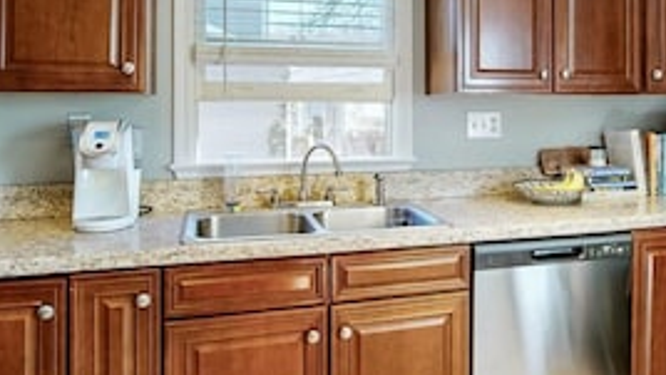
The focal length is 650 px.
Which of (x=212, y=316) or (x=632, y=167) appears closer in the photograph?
(x=212, y=316)

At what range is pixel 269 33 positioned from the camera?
2.63 m

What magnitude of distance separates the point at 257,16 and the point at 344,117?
0.55 meters

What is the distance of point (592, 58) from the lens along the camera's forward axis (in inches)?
102

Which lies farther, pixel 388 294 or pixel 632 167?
pixel 632 167

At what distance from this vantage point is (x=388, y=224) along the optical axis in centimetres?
259

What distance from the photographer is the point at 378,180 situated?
2675 mm

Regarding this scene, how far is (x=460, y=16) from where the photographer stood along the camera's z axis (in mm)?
2446

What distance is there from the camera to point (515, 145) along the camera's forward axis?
9.50ft

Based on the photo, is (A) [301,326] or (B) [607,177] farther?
(B) [607,177]

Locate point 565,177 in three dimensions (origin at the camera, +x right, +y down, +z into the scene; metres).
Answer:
(0.99, -0.05, 2.69)

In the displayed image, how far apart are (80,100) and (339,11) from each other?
104 centimetres

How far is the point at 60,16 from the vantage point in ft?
7.14

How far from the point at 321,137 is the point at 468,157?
66 cm

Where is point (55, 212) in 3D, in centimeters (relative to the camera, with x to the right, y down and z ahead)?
(-98, 7, 253)

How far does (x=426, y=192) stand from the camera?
282 cm

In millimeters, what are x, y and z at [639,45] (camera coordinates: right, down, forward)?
(1312, -601, 2601)

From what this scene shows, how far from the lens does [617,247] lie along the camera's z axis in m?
2.28

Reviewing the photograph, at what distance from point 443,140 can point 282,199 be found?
75cm

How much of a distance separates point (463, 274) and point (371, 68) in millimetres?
993

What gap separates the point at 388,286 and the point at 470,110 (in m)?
1.04
